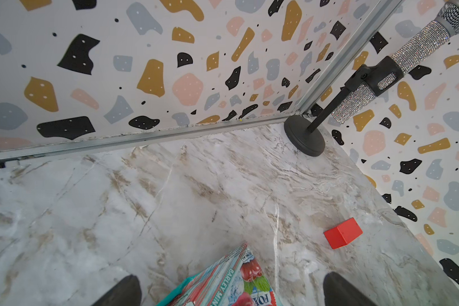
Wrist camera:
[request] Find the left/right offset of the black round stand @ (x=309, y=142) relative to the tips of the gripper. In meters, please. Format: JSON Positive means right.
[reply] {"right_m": 0.171}
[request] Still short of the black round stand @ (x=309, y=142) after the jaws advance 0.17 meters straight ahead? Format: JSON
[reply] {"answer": true}
